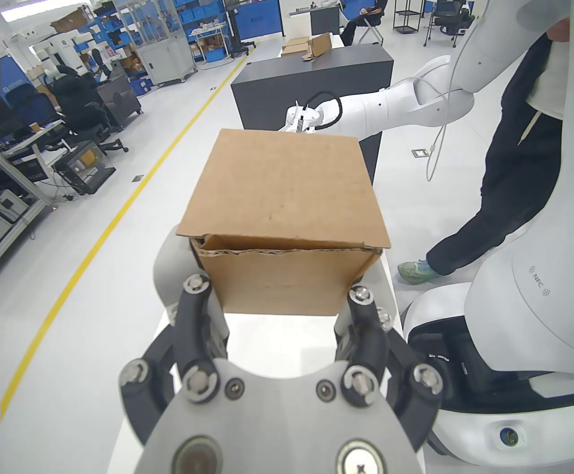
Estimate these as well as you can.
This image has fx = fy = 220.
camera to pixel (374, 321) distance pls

Approximately 8.3 cm

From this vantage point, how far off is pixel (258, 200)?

Approximately 9.3 cm

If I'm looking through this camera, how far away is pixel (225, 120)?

Approximately 293.3 cm

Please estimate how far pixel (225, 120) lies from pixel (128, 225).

Approximately 194.4 cm

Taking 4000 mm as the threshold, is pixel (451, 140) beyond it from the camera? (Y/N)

N

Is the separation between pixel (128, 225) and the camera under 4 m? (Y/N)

Y

